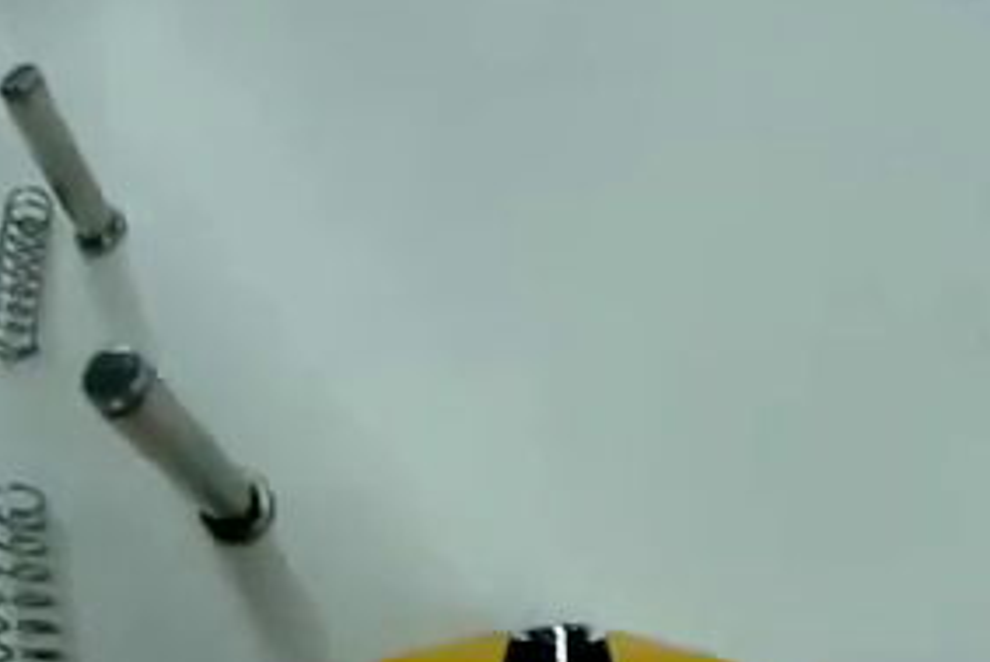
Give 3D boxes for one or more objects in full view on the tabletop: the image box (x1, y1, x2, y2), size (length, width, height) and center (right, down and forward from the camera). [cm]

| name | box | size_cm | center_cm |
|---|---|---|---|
| metal rod | [84, 347, 276, 543] | [1.4, 1.1, 5.9] | [-5.3, 2.4, 12.2] |

